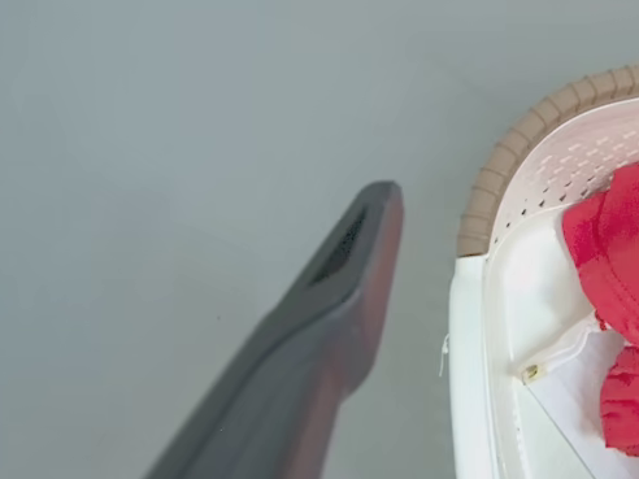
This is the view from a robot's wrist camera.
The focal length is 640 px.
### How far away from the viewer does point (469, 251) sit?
19.6 cm

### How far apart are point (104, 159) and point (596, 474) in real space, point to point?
29.3 cm

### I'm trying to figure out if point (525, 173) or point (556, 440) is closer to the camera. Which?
point (525, 173)

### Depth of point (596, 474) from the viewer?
30.2 cm

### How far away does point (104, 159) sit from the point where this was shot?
36.0 cm

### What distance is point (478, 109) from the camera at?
34.1 cm

